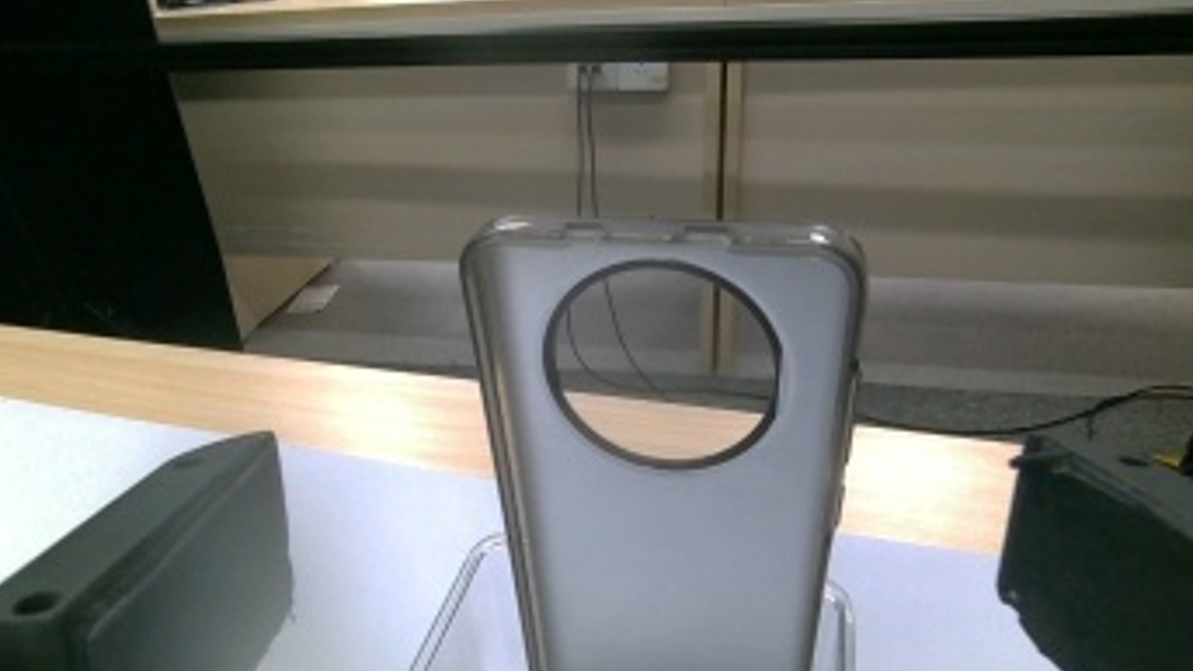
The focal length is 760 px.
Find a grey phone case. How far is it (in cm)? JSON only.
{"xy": [666, 551], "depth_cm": 19.1}
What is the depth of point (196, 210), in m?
1.270
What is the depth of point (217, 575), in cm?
7.6
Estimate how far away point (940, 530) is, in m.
0.323
